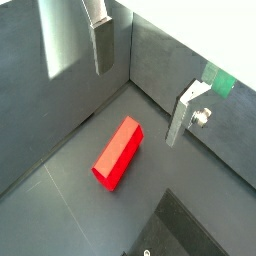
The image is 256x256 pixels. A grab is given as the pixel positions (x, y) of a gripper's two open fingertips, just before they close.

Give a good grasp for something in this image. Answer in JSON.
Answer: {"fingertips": [[107, 138], [134, 178]]}

